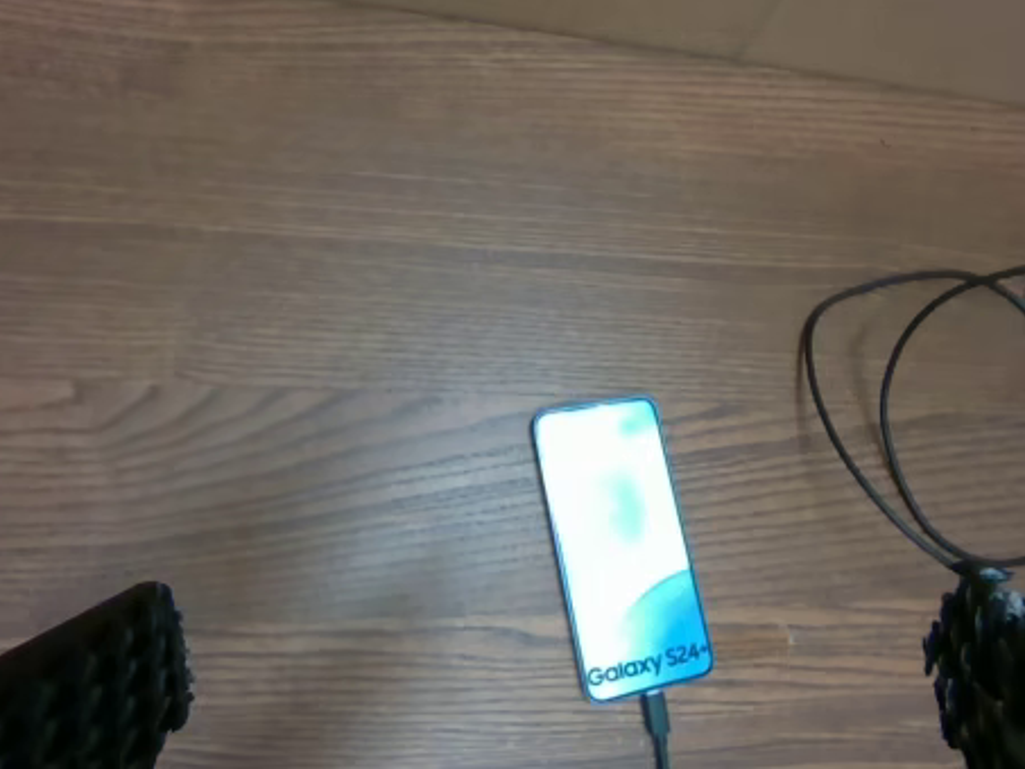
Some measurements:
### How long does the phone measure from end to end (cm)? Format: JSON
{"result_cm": 15.7}

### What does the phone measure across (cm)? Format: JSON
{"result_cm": 7.2}

